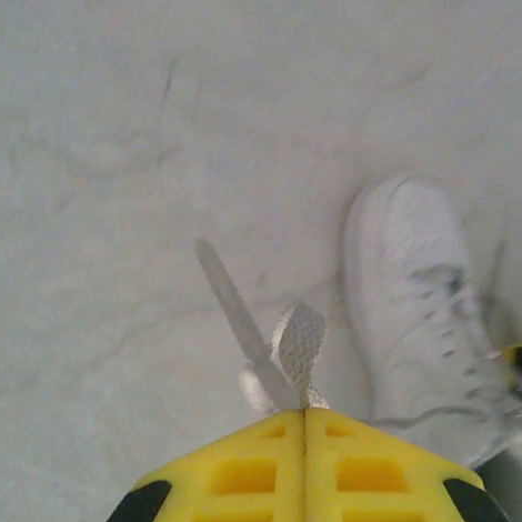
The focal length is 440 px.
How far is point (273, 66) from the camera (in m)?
0.346
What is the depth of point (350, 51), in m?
0.370
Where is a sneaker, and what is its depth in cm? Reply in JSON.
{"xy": [411, 294], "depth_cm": 27.4}
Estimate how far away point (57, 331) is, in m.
0.271
